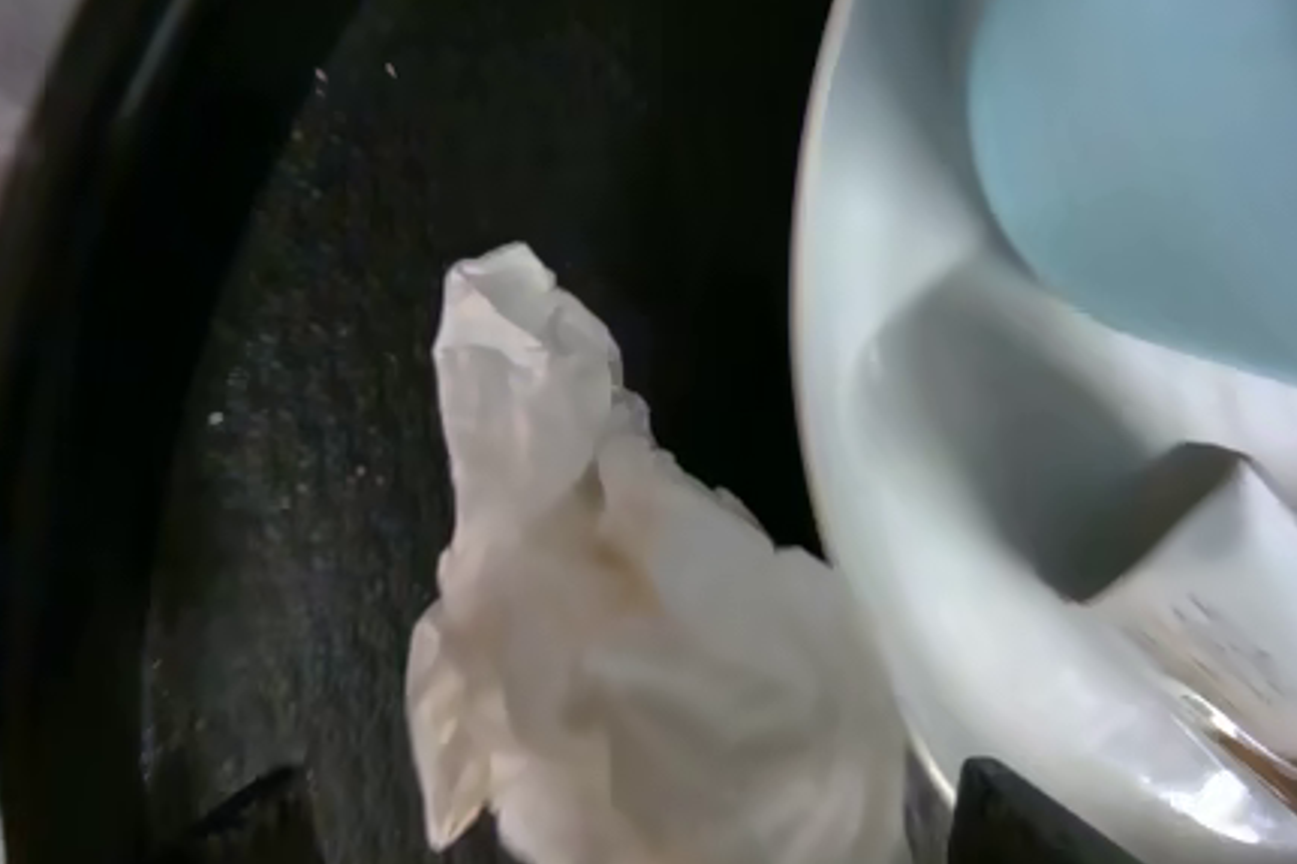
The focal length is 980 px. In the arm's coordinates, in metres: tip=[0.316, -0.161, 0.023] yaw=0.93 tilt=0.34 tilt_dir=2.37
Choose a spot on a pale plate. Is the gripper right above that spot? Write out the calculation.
Pale plate: pixel (943, 498)
Where the gripper would land: (633, 814)
Offset right in the image ≈ 0.038 m
Offset up in the image ≈ 0.027 m
Image right, in the arm's axes = (cos(yaw), sin(yaw)) = (cos(0.93), sin(0.93)) = (0.598, 0.802)
Image up, in the arm's axes = (-sin(yaw), cos(yaw)) = (-0.802, 0.598)
Move = offset right × image right + offset up × image up = 0.038 × (0.598, 0.802) + 0.027 × (-0.802, 0.598) = (0.001, 0.047) m
Target = tip + move = (0.316, -0.161) + (0.001, 0.047) = (0.317, -0.114) m
Distance to move = √(0.001² + 0.047²) = 0.047 m
Lined up (within 0.02 m)? 0.047 ≥ 0.02, so no
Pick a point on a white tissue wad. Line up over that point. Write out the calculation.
White tissue wad: pixel (615, 675)
Where the gripper would land: (633, 814)
Offset right in the image ≈ -0.002 m
Offset up in the image ≈ 0.016 m
Image right, in the arm's axes = (cos(yaw), sin(yaw)) = (cos(0.93), sin(0.93)) = (0.598, 0.802)
Image up, in the arm's axes = (-sin(yaw), cos(yaw)) = (-0.802, 0.598)
Move = offset right × image right + offset up × image up = -0.002 × (0.598, 0.802) + 0.016 × (-0.802, 0.598) = (-0.014, 0.008) m
Target = tip + move = (0.316, -0.161) + (-0.014, 0.008) = (0.302, -0.153) m
Distance to move = √((-0.014)² + 0.008²) = 0.016 m
Already lined up (within 0.02 m)? 0.016 < 0.02, so yes
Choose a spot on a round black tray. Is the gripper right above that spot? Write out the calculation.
Round black tray: pixel (281, 377)
Where the gripper would land: (633, 814)
Offset right in the image ≈ -0.041 m
Offset up in the image ≈ 0.040 m
Image right, in the arm's axes = (cos(yaw), sin(yaw)) = (cos(0.93), sin(0.93)) = (0.598, 0.802)
Image up, in the arm's axes = (-sin(yaw), cos(yaw)) = (-0.802, 0.598)
Move = offset right × image right + offset up × image up = -0.041 × (0.598, 0.802) + 0.040 × (-0.802, 0.598) = (-0.057, -0.009) m
Target = tip + move = (0.316, -0.161) + (-0.057, -0.009) = (0.259, -0.170) m
Distance to move = √((-0.057)² + (-0.009)²) = 0.058 m
Lined up (within 0.02 m)? 0.058 ≥ 0.02, so no
